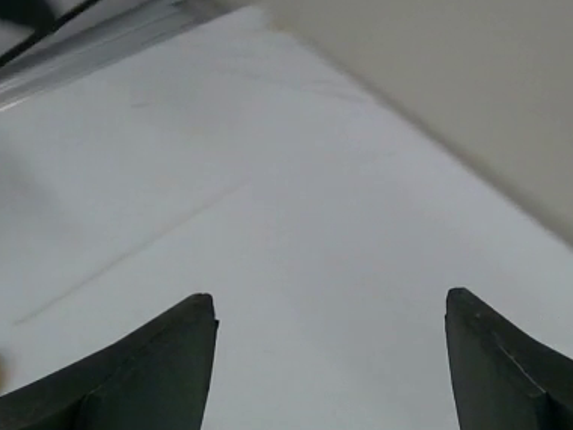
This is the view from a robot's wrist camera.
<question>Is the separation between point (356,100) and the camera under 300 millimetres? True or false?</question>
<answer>false</answer>
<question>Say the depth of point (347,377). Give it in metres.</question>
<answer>0.457 metres</answer>
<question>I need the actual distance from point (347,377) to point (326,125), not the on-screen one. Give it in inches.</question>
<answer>11.0 inches</answer>
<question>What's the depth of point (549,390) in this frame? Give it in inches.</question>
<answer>3.1 inches</answer>
